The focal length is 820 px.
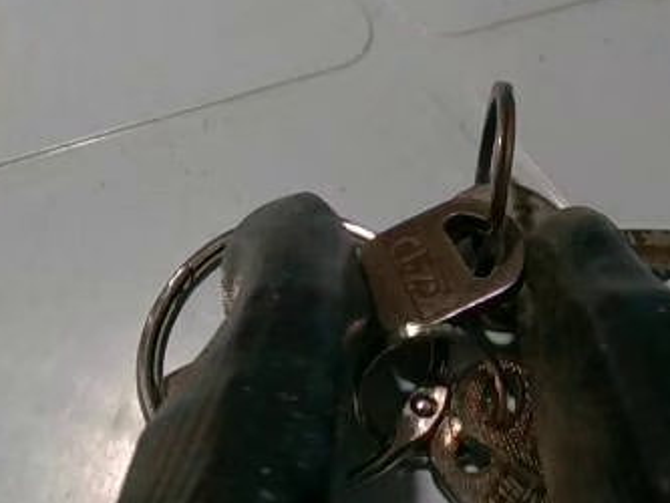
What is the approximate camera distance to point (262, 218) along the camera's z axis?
4.21 inches

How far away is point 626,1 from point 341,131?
0.187 feet

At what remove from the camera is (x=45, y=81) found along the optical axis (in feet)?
0.431

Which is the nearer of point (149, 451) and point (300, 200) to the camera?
point (149, 451)

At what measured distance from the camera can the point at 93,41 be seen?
0.442 feet

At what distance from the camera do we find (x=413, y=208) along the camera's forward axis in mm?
116

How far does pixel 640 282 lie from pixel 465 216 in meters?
0.034

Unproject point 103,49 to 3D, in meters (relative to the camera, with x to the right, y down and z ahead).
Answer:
(-0.038, -0.033, 0.134)

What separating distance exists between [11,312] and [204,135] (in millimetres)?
37

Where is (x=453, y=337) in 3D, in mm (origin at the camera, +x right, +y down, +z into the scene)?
(14, 10, 101)

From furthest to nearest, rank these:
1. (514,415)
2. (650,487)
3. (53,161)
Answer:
(53,161), (514,415), (650,487)

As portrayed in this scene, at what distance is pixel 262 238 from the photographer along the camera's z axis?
9.8cm

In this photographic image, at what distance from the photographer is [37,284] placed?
0.114m

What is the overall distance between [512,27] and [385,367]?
0.065 meters

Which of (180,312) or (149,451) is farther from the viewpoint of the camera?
(180,312)

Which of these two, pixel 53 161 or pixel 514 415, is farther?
pixel 53 161

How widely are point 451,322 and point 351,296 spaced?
0.056 feet

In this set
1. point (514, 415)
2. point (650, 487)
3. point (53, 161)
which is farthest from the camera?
point (53, 161)

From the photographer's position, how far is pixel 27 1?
140 mm

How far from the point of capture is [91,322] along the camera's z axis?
0.363 ft

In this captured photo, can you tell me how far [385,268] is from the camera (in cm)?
10.5

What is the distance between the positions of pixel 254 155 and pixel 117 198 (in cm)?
2.1

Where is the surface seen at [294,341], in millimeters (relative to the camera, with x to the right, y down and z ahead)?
(-4, 8, 72)
